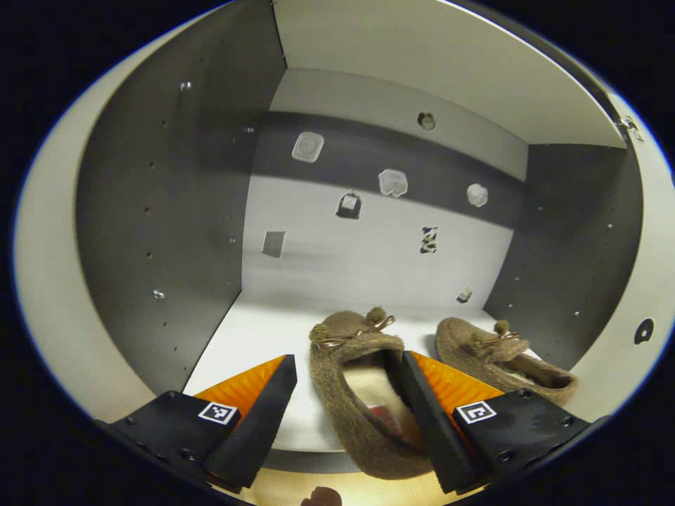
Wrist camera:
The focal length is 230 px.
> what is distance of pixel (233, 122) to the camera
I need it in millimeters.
Estimated at 179 millimeters.
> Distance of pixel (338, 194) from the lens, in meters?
I'd say 0.323 meters.
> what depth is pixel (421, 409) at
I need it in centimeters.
8.1 centimeters or so.
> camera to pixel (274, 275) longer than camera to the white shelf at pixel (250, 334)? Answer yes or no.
yes
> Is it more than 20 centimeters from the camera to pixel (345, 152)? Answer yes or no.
yes
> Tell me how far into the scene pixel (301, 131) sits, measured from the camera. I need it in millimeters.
Its depth is about 280 millimeters.
